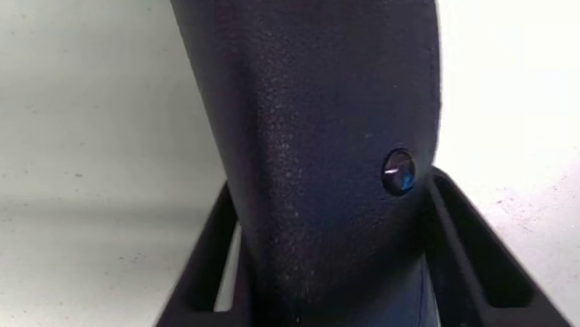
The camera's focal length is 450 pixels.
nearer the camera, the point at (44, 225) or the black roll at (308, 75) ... The black roll at (308, 75).
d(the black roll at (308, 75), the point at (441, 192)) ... 0.051 metres.
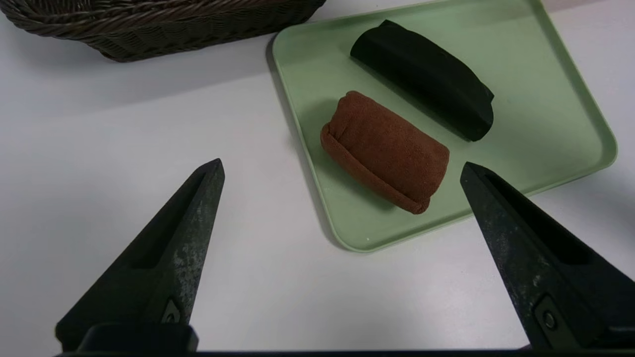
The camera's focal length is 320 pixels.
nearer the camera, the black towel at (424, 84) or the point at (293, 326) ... The point at (293, 326).
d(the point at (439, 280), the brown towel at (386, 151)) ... 0.148 metres.
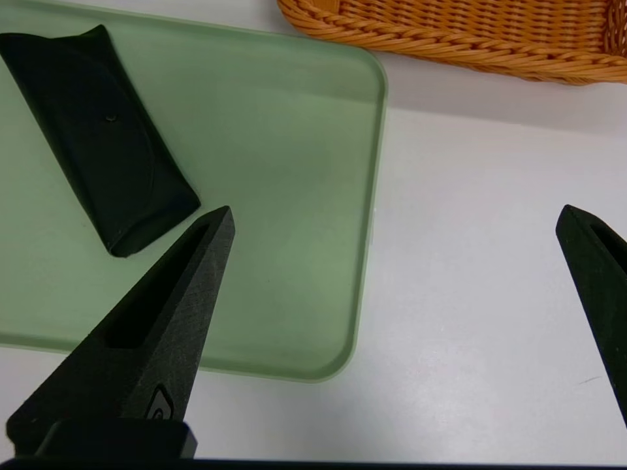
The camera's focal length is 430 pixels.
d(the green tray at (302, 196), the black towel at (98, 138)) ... 0.153 metres.
